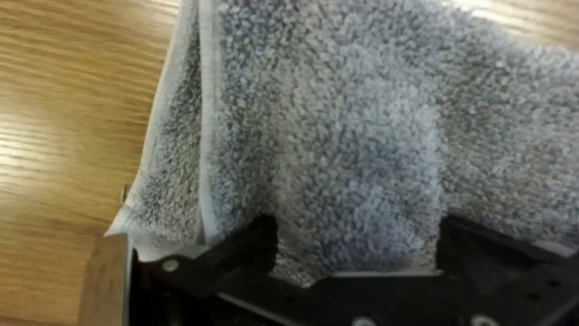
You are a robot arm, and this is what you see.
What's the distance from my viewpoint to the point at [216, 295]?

Approximately 87 mm.

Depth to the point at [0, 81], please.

Approximately 155 mm.

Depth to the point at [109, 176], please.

Approximately 161 mm.

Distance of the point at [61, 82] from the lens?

Approximately 155 mm.

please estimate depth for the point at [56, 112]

Approximately 157 mm.

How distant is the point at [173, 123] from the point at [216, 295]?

Approximately 85 mm.

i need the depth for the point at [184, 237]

Approximately 152 mm.

